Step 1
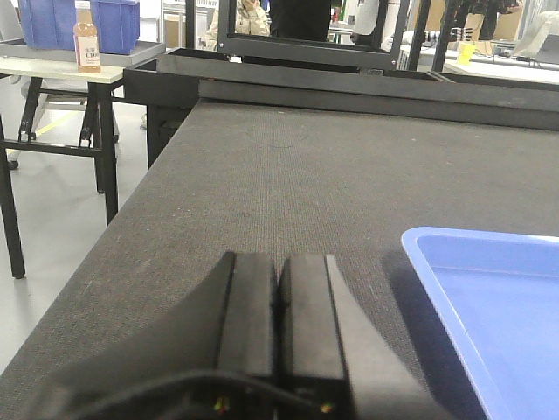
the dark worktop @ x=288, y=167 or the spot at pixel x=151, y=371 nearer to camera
spot at pixel x=151, y=371
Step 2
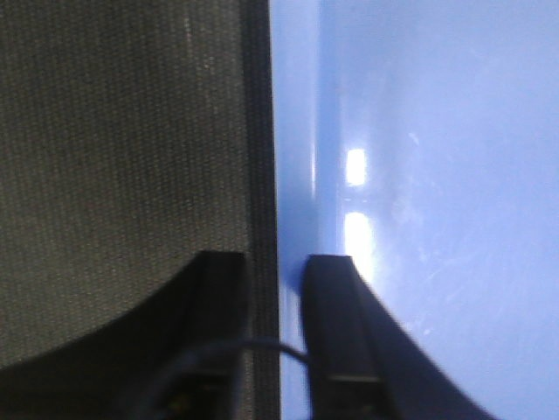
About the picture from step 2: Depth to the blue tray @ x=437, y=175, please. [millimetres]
156
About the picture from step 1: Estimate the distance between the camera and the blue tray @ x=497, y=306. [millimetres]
350
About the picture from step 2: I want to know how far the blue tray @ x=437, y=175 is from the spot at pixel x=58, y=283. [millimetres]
146
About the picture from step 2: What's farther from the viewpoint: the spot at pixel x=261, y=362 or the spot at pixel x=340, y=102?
spot at pixel x=261, y=362
